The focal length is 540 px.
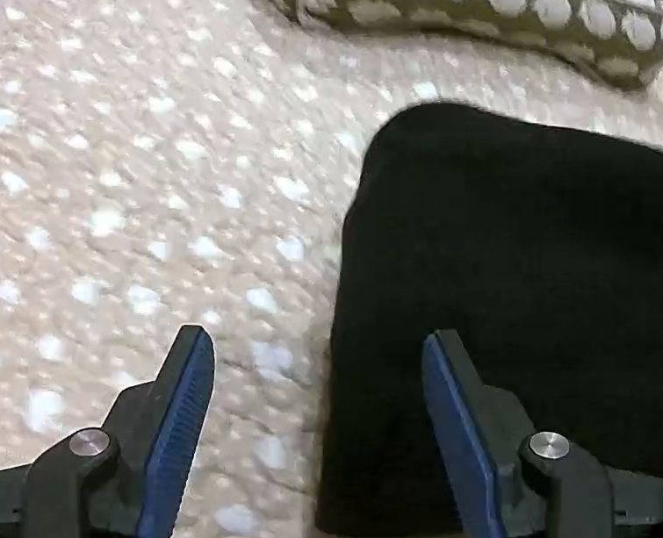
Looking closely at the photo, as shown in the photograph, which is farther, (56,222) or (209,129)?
(209,129)

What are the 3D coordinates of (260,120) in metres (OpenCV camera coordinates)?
(-0.042, -0.088, 0.311)

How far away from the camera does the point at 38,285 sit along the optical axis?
0.691ft

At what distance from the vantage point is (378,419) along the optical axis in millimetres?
170

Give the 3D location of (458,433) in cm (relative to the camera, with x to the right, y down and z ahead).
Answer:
(2.3, 3.0, 9.3)

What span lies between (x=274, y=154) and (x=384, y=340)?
0.151 metres

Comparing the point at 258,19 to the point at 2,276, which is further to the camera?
the point at 258,19

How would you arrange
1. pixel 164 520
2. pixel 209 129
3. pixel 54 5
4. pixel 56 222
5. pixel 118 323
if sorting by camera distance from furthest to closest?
1. pixel 54 5
2. pixel 209 129
3. pixel 56 222
4. pixel 118 323
5. pixel 164 520

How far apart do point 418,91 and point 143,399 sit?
334mm

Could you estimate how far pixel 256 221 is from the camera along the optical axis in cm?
25.9

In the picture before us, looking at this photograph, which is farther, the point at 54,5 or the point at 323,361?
the point at 54,5

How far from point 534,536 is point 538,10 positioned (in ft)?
1.460

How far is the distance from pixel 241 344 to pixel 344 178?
121 mm

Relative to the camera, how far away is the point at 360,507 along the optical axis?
0.162m

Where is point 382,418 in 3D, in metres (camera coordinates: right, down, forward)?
(0.016, 0.048, 0.170)

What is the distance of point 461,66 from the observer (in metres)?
0.414

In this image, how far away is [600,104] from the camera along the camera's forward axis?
0.441 metres

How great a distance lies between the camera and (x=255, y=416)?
20.1 cm

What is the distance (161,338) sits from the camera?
8.32 inches

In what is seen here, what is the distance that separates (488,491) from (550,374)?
0.366 ft

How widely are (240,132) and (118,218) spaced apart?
94 mm

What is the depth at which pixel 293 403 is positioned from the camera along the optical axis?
0.686 ft

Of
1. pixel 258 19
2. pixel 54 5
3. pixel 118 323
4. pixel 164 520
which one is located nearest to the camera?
pixel 164 520
